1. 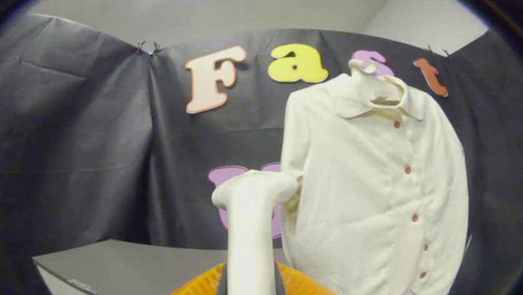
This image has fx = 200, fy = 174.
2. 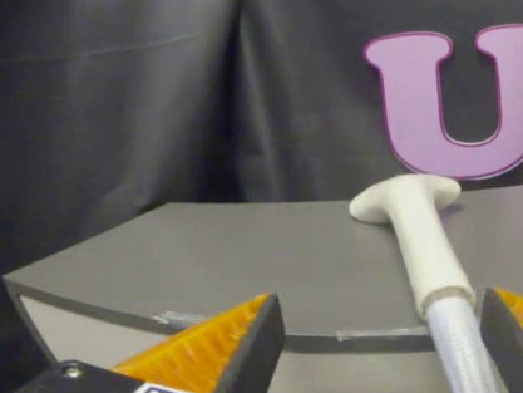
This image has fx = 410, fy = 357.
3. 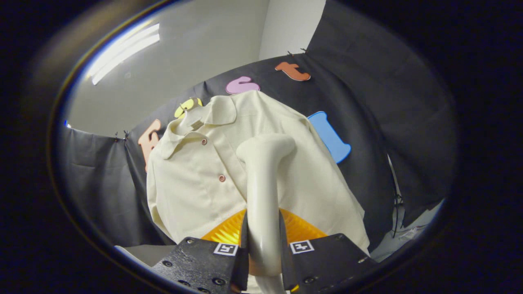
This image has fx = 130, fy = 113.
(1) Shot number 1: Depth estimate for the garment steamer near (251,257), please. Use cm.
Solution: 11.1 cm
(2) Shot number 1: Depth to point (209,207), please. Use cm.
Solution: 68.5 cm
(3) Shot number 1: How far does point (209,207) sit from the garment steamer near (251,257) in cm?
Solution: 62.1 cm
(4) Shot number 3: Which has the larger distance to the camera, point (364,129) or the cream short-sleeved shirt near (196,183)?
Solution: Point (364,129)
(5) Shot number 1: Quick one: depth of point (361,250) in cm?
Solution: 26.1 cm
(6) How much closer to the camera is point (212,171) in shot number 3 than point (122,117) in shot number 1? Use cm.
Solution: 37.6 cm
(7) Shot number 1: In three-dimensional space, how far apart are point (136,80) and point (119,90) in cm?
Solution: 11.8 cm
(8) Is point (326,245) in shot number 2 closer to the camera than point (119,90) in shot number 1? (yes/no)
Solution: Yes
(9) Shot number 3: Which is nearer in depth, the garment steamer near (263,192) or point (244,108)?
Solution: The garment steamer near (263,192)
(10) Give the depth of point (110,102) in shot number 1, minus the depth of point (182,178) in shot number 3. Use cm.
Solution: 34.5 cm
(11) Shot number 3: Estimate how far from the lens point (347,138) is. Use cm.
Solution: 60.2 cm
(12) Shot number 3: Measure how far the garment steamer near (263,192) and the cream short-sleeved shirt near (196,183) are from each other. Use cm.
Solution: 17.7 cm
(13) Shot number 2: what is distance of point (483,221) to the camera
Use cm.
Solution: 32.9 cm
